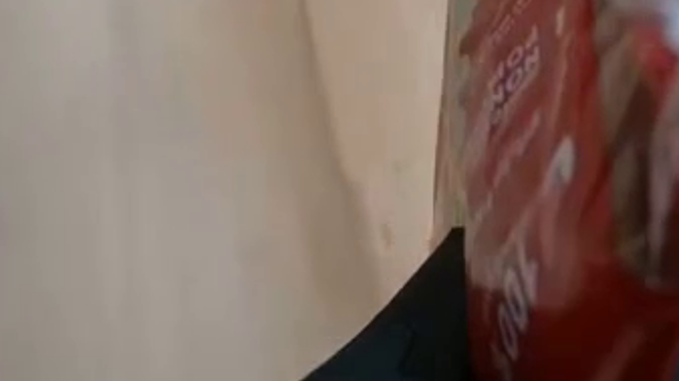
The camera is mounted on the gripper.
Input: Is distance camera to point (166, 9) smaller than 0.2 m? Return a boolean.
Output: false
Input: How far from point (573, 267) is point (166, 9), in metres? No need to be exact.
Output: I'd say 0.24 m.
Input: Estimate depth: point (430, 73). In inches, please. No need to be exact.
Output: The depth is 11 in.
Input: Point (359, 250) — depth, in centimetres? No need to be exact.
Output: That's 25 cm.
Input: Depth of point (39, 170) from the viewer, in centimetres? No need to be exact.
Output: It's 24 cm away.
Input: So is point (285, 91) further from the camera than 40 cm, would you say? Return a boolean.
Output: false
